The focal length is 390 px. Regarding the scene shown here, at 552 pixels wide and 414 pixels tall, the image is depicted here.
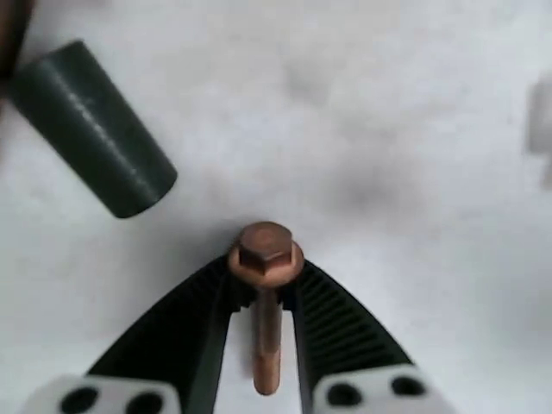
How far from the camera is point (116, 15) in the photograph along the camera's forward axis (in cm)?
7.2

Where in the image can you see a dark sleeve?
(90,129)

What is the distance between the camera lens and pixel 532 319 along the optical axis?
0.138 m

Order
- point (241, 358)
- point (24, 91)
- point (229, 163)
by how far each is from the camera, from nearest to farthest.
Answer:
1. point (24, 91)
2. point (229, 163)
3. point (241, 358)

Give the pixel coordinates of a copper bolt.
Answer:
[266, 302]

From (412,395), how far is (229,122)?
67mm

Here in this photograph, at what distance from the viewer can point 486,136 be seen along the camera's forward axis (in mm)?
95

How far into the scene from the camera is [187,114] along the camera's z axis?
0.084m

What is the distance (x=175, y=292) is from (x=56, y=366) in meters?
0.053

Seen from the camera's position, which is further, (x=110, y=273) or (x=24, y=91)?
(x=110, y=273)

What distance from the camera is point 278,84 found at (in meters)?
0.082

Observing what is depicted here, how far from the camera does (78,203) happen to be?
9.3 cm

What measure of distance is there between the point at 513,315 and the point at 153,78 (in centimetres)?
13.6

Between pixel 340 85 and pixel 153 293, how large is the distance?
7.6 centimetres

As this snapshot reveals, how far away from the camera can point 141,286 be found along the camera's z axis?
0.359 ft

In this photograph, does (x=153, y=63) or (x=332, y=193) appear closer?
(x=153, y=63)

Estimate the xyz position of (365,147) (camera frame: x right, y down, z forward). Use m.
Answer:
(0.021, -0.014, 0.093)

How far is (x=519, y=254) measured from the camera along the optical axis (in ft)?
0.390

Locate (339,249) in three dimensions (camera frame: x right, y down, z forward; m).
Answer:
(0.018, 0.012, 0.110)
